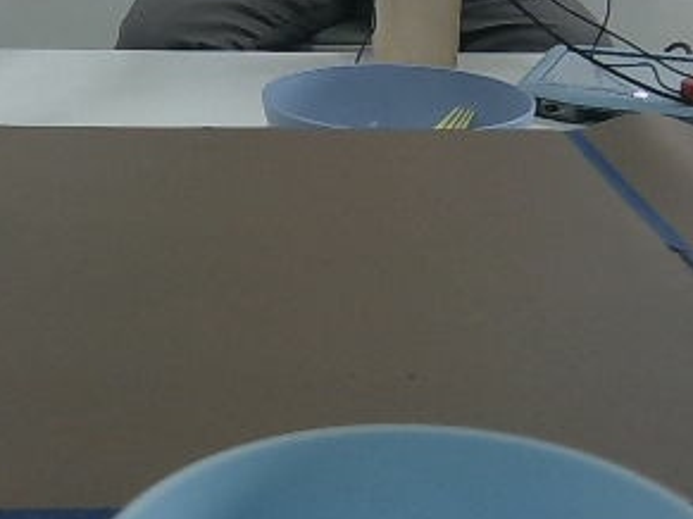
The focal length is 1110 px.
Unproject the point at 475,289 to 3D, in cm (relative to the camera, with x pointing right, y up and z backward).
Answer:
(5.5, -1.3, -47.7)

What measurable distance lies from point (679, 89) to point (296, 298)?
703 mm

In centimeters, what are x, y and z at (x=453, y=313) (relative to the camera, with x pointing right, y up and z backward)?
(4.4, -2.2, -45.5)

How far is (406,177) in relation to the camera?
0.61 metres

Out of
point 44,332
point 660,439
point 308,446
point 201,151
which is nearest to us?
point 308,446

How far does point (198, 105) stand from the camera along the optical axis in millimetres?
1102

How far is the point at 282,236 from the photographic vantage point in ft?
1.72

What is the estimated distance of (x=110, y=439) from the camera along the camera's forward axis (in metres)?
0.36

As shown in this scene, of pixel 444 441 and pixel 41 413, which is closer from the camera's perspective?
pixel 444 441

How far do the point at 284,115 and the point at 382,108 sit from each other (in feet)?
0.48

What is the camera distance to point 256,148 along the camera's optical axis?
0.65m

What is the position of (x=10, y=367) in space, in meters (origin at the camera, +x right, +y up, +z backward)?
(-0.122, -0.039, -0.402)

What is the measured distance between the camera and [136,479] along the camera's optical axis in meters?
0.34

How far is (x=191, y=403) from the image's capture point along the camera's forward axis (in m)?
0.38

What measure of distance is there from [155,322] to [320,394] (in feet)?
0.28

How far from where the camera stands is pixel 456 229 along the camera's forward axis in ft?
1.77

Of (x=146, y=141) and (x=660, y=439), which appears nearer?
(x=660, y=439)

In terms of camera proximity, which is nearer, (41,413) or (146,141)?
(41,413)

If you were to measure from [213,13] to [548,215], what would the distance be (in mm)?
956

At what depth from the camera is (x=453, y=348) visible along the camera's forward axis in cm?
42.6

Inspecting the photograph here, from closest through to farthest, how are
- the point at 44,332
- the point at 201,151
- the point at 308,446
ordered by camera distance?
the point at 308,446 → the point at 44,332 → the point at 201,151

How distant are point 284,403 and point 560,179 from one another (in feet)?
0.93

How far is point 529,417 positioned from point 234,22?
113.9 centimetres
